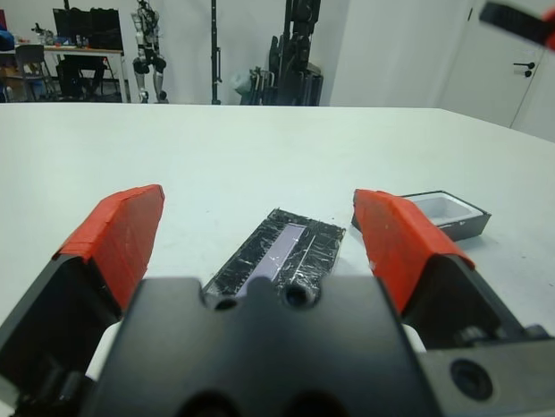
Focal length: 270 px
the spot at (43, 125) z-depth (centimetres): 37.6
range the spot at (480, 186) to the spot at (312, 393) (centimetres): 41.4
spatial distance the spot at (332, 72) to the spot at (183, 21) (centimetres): 136.0
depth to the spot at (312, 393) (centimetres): 3.9
